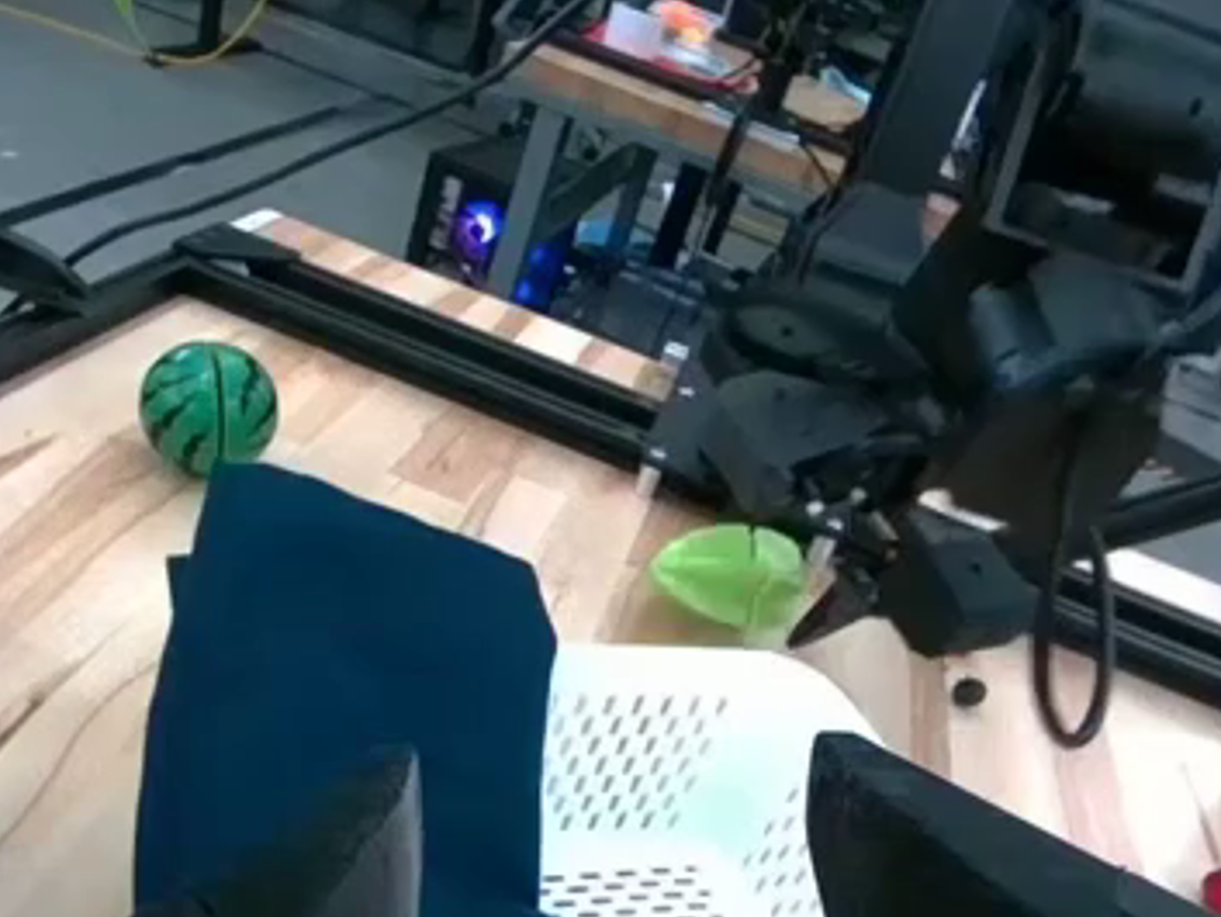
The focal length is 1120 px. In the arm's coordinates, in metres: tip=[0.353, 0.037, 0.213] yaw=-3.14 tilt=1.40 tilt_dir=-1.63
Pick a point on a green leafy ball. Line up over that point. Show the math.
Green leafy ball: at (205, 389)
Going straight down, the gripper lands: below the image
Gap right in the image ≈ -0.108 m
Gap up in the image ≈ 0.400 m
Image right, in the arm's axes = (cos(yaw), sin(yaw)) = (cos(-3.14), sin(-3.14)) = (-1.000, -0.002)
Image up, in the arm's axes = (-sin(yaw), cos(yaw)) = (0.002, -1.000)
Move = gap right × image right + gap up × image up = -0.108 × (-1.000, -0.002) + 0.400 × (0.002, -1.000) = (0.109, -0.400) m
New position = tip + move = (0.353, 0.037) + (0.109, -0.400) = (0.462, -0.363) m
Length of the move = √(0.109² + (-0.400)²) = 0.415 m
Lined up already (within 0.02 m)? 0.415 ≥ 0.02, so no
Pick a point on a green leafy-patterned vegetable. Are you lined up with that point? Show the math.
Green leafy-patterned vegetable: at (728, 569)
Going straight down, the gripper lands: below the image
Gap right in the image ≈ 0.150 m
Gap up in the image ≈ 0.388 m
Image right, in the arm's axes = (cos(yaw), sin(yaw)) = (cos(-3.14), sin(-3.14)) = (-1.000, -0.002)
Image up, in the arm's axes = (-sin(yaw), cos(yaw)) = (0.002, -1.000)
Move = gap right × image right + gap up × image up = 0.150 × (-1.000, -0.002) + 0.388 × (0.002, -1.000) = (-0.149, -0.388) m
New position = tip + move = (0.353, 0.037) + (-0.149, -0.388) = (0.204, -0.351) m
Length of the move = √((-0.149)² + (-0.388)²) = 0.416 m
Lined up (within 0.02 m)? 0.416 ≥ 0.02, so no
